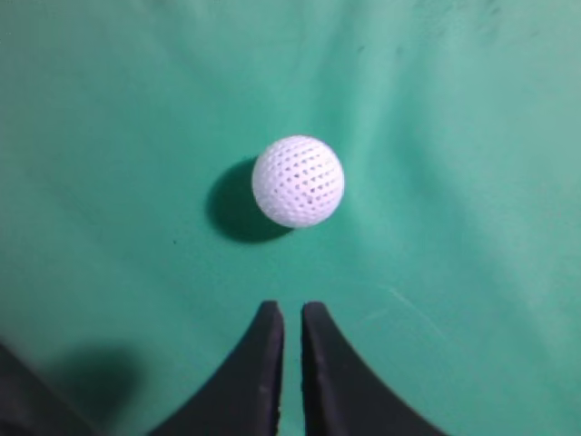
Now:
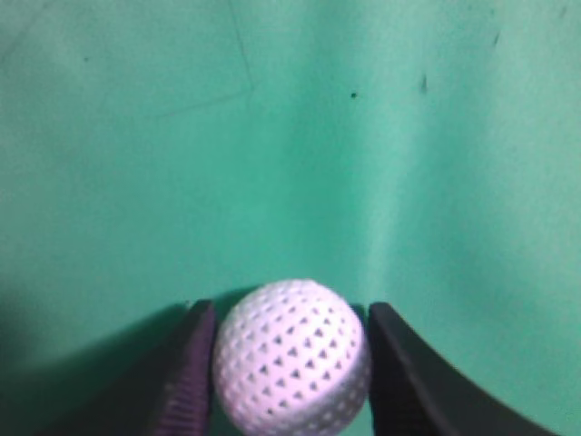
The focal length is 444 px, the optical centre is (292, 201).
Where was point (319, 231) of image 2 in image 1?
[330, 128]
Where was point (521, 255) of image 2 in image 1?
[453, 163]
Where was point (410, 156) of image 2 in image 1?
[394, 90]
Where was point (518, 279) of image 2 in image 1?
[450, 178]
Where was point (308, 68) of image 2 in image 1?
[339, 25]
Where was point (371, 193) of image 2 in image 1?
[366, 109]
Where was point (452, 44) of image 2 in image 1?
[428, 27]
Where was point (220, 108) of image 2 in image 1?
[281, 40]
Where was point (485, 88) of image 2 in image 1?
[444, 56]
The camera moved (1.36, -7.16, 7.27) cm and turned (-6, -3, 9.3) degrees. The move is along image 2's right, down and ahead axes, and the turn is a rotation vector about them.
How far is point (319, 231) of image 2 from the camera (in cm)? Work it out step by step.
Same point in image 1: (330, 128)
Lens distortion: small
With the camera's turn undone = (330, 128) rotated by (6, 3, -9.3) degrees = (338, 72)
Disparity in y = 72 − 231 = -159 px
Pixels from centre = 72 − 201 = -129 px
Depth = (focal length × move down − pixels from centre × move ahead) ÷ disparity = (444 × (-7.16) − (-129) × 7.27) ÷ (-159) = (-3179.04 − (-937.83)) ÷ (-159) = -2241.21 ÷ (-159) = 14.1 cm
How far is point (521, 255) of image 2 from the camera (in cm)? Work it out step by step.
Same point in image 1: (453, 163)
Lens distortion: small
With the camera's turn undone = (453, 163) rotated by (6, 3, -9.3) degrees = (470, 86)
Disparity in y = 86 − 255 = -169 px
Pixels from centre = 86 − 201 = -115 px
Depth = (focal length × move down − pixels from centre × move ahead) ÷ disparity = (444 × (-7.16) − (-115) × 7.27) ÷ (-169) = (-3179.04 − (-836.05)) ÷ (-169) = -2342.99 ÷ (-169) = 13.9 cm
